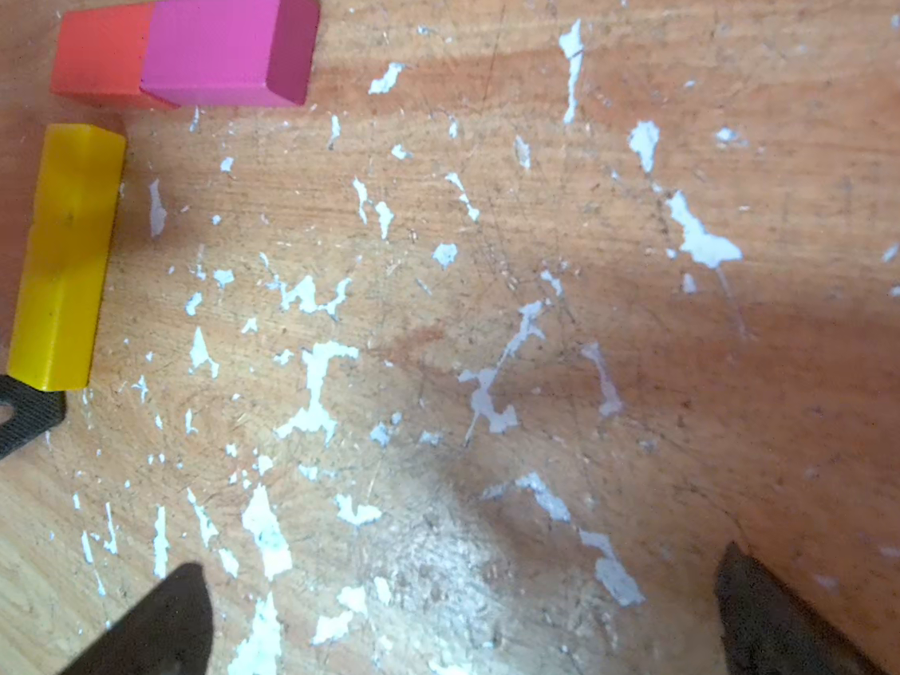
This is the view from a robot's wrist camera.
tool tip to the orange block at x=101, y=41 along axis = 0.146m.
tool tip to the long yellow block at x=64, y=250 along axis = 0.115m.
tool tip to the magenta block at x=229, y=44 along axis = 0.109m.
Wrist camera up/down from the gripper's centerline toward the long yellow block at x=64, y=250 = Up.
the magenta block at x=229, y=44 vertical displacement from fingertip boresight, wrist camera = Up: 0.076m.
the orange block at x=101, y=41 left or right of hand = Left.
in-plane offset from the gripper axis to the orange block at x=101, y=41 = Left: 0.133m, then up: 0.075m.
